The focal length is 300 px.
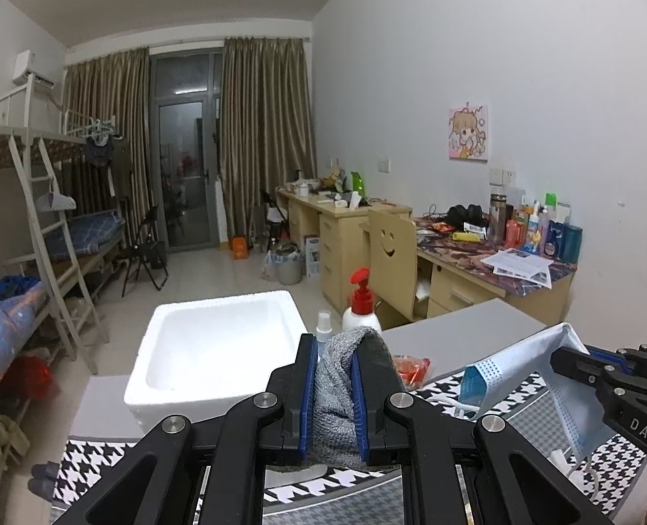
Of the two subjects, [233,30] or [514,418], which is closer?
[514,418]

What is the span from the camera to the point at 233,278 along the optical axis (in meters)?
2.801

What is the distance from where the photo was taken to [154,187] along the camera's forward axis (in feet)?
10.715

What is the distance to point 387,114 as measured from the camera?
2.097 meters

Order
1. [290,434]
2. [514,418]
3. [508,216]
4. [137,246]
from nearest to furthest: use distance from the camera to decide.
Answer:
[290,434], [514,418], [508,216], [137,246]

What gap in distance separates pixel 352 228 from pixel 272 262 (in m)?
1.002

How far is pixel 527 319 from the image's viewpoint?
1.873 feet

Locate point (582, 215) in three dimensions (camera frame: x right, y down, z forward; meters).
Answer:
(1.049, -0.196, 0.872)

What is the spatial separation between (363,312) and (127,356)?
187.7 cm

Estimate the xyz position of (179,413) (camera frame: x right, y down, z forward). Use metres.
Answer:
(-0.114, 0.119, 0.196)

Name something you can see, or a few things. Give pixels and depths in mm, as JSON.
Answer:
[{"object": "open white foam box", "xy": [217, 354], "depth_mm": 356}, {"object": "mask", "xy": [520, 365], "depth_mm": 130}, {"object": "grey knit sock", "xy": [337, 405], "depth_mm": 89}]

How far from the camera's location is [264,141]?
347.8cm

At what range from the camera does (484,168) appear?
53.52 inches

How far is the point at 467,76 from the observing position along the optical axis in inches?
50.40

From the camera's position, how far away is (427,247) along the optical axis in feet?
3.629

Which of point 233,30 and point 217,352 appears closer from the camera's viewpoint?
point 217,352

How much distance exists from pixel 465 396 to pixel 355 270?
1844mm

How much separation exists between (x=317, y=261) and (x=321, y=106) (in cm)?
194.4
